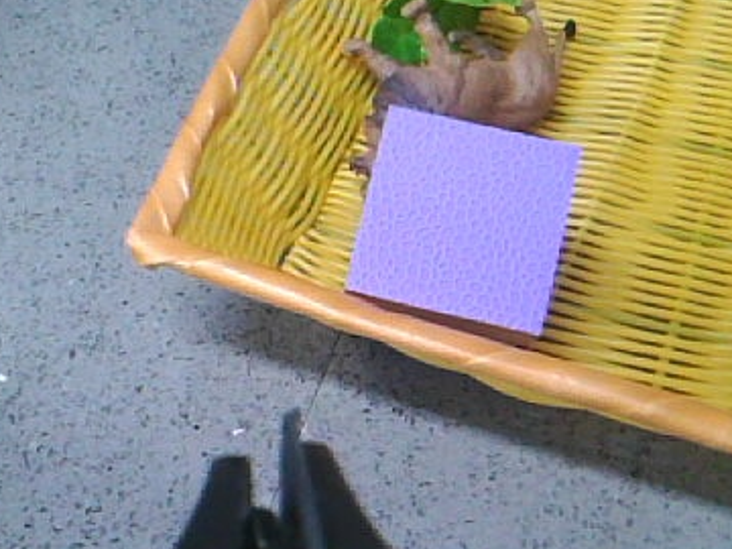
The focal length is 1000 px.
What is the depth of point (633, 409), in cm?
27.3
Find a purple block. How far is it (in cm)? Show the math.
Pixel: (468, 198)
Opposite edges: (367, 199), (562, 241)
Span in pixels = sqrt((562 - 367)^2 + (241 - 199)^2) = 199 px
Actual span ≈ 5.9 cm
Distance = focal length * actual span / span in pixels = 1000 * 5.9 / 199 = 29.6 cm
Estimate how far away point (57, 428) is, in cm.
34.9
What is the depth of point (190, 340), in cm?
36.7
